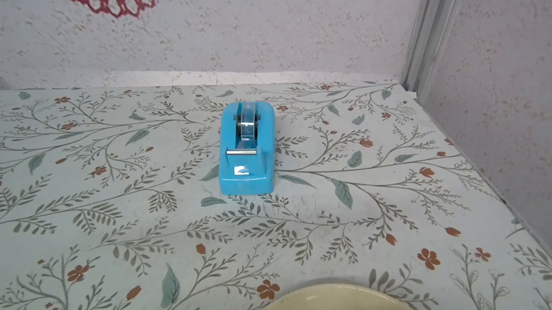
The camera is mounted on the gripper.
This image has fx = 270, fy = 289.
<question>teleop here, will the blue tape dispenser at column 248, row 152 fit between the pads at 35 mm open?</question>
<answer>no</answer>
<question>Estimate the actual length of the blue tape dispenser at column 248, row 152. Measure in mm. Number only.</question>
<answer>89</answer>
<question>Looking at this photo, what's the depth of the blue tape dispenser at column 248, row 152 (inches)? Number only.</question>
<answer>9.3</answer>
